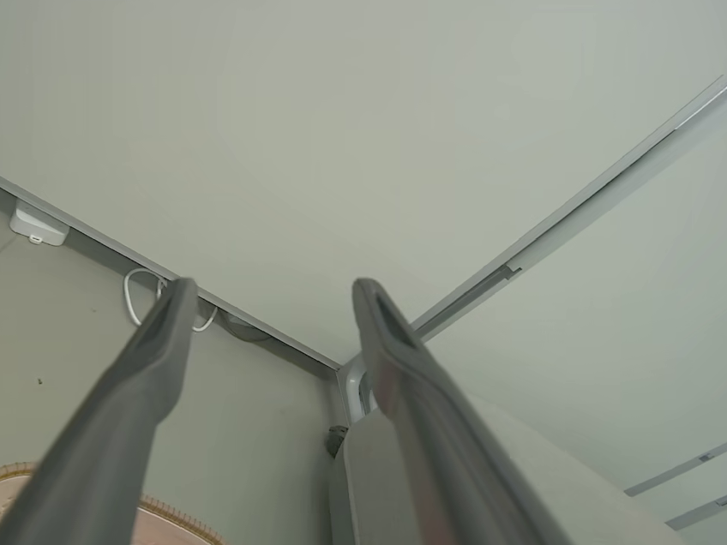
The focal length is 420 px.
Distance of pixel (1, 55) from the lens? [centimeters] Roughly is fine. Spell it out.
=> fifty centimetres
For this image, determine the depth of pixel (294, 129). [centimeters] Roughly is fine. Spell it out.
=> sixty-five centimetres
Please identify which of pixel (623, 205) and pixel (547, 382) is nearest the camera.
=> pixel (623, 205)
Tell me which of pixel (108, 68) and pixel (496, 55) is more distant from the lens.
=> pixel (496, 55)
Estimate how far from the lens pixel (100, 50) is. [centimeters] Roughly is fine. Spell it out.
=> fifty-three centimetres
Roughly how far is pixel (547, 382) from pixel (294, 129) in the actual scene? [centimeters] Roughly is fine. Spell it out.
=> ninety-one centimetres
